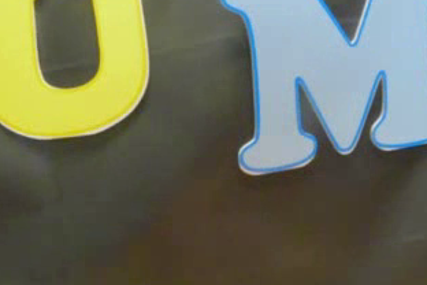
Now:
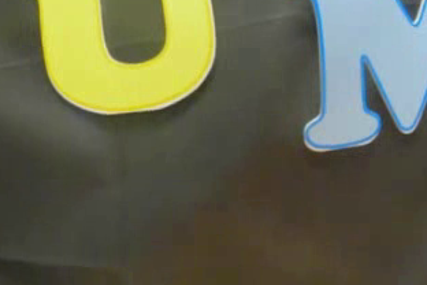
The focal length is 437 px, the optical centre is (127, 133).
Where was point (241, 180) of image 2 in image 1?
[176, 203]
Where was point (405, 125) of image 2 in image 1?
[343, 146]
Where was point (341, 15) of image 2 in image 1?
[275, 38]
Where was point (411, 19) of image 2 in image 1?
[348, 39]
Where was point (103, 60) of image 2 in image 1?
[37, 85]
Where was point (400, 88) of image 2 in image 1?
[337, 109]
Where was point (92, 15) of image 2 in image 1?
[27, 39]
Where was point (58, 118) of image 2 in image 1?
out of view
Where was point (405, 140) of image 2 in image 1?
[344, 161]
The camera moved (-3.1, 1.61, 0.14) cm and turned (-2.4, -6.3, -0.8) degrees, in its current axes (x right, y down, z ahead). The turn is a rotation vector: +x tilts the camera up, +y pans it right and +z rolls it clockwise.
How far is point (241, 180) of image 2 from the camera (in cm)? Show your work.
Match in image 1: (176, 203)
Lens distortion: too large to triangulate
Depth by eye ≈ 69.9 cm
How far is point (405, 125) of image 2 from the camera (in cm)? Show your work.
Match in image 1: (343, 146)
Lens distortion: too large to triangulate
Depth by eye ≈ 61.4 cm
